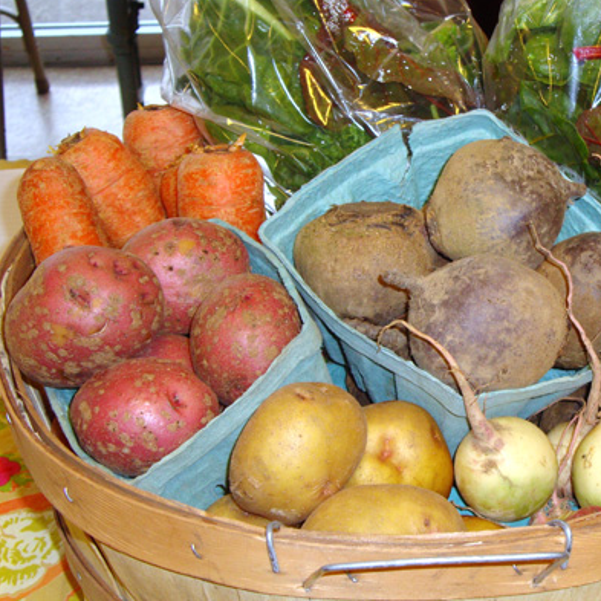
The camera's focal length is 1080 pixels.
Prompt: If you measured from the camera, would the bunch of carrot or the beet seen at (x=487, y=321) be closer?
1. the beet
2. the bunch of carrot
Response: 1.

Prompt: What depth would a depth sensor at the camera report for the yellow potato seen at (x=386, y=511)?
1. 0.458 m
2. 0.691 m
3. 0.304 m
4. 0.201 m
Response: 1.

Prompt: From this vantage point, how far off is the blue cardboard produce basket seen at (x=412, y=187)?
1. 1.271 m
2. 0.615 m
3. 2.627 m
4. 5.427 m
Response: 2.

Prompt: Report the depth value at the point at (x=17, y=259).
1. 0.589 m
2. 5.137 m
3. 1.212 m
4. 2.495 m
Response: 1.

